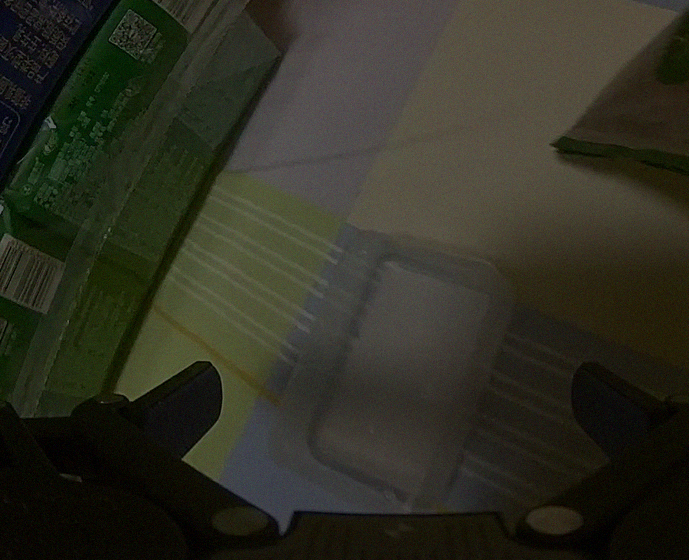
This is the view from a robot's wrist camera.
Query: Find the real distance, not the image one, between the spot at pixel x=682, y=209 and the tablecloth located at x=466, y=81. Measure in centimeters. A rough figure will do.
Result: 10
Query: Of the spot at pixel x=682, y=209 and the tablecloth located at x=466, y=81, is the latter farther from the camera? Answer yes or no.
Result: Yes
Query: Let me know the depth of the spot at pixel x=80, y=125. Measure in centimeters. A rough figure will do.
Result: 18
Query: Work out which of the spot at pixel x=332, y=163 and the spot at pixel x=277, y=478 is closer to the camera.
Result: spot at pixel x=277, y=478
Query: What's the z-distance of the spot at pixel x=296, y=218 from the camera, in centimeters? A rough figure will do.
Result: 23
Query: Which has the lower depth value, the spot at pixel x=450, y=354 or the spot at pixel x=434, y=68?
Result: spot at pixel x=450, y=354
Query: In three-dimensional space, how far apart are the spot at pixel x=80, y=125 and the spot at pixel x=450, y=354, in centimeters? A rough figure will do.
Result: 16
